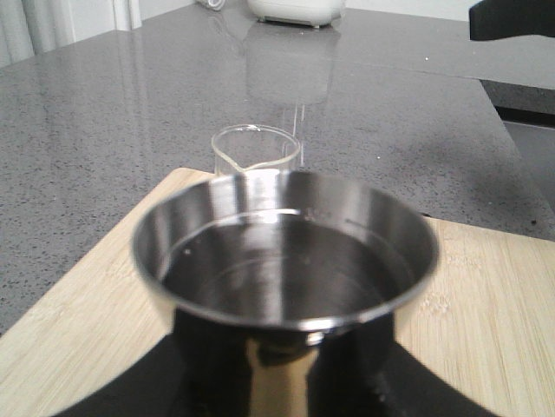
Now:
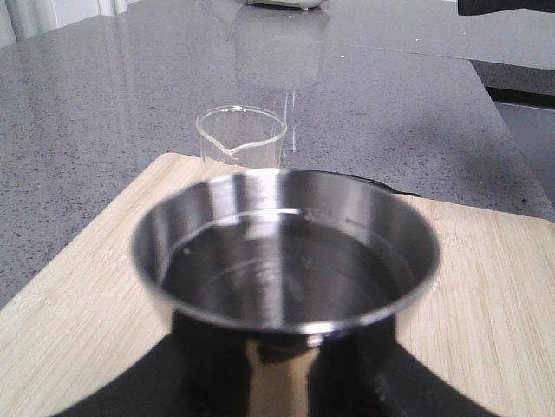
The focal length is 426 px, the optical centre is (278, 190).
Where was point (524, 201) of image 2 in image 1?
[533, 222]
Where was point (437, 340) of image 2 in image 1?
[446, 362]
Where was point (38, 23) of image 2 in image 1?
[56, 37]
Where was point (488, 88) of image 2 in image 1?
[497, 107]
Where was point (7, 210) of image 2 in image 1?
[23, 222]
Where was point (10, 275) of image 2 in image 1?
[25, 287]
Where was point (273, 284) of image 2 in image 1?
moved
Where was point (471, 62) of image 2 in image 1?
[480, 81]
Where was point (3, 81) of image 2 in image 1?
[21, 94]
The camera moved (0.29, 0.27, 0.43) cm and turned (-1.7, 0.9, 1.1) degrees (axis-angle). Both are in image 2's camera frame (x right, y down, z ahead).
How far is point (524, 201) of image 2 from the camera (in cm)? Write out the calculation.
Match in image 1: (533, 222)
Lens distortion: small
With the camera's turn undone = (533, 222) rotated by (1.7, -0.9, -1.1) degrees = (524, 204)
Shift in y = 204 - 201 = 3 px, too small to triangulate
Estimated depth ≈ 33.9 cm
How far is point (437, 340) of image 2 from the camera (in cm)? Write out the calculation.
Match in image 1: (446, 362)
Lens distortion: small
With the camera's turn undone = (446, 362) rotated by (1.7, -0.9, -1.1) degrees = (440, 343)
Shift in x = 440 - 437 = 3 px, too small to triangulate
Estimated depth ≈ 19.6 cm
